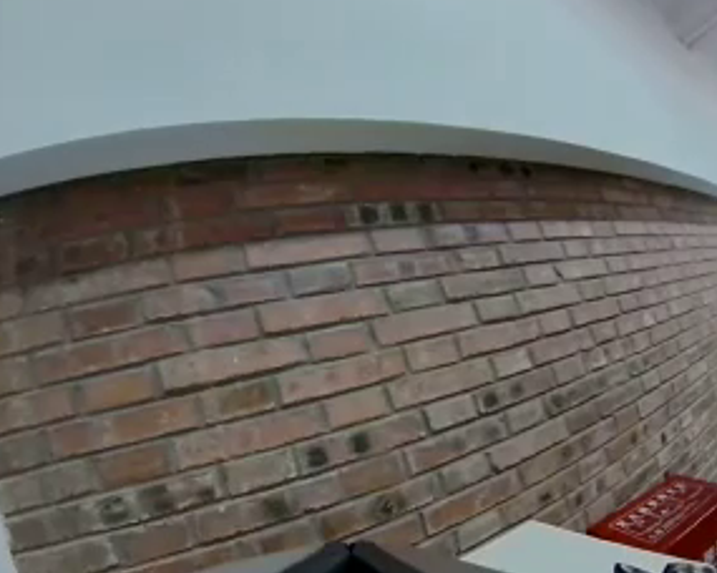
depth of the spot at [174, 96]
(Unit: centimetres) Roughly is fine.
54
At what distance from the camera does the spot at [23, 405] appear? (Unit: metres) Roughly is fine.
0.44
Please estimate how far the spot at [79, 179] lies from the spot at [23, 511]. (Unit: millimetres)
562
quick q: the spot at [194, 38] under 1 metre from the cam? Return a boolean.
True
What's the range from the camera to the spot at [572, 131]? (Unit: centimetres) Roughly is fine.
90
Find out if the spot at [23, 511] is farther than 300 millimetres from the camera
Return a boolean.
True
